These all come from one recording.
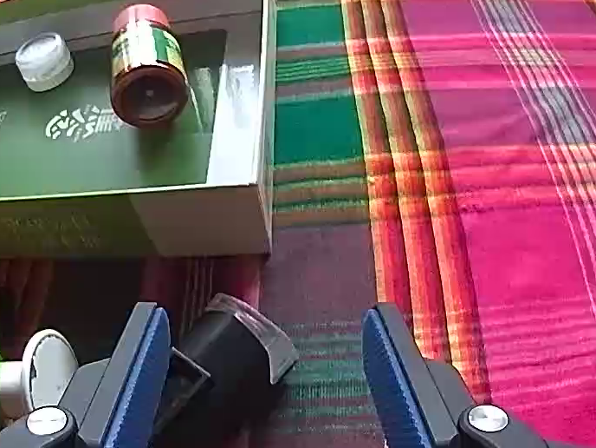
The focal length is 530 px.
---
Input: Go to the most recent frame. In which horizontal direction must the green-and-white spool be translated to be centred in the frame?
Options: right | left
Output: right
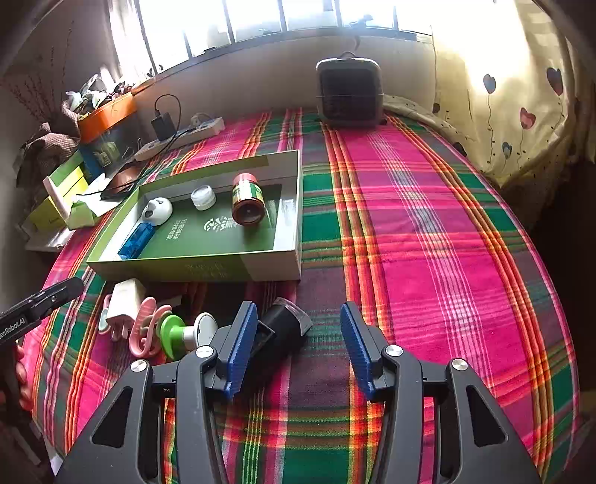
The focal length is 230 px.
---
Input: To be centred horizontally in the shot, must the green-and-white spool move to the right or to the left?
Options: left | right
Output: right
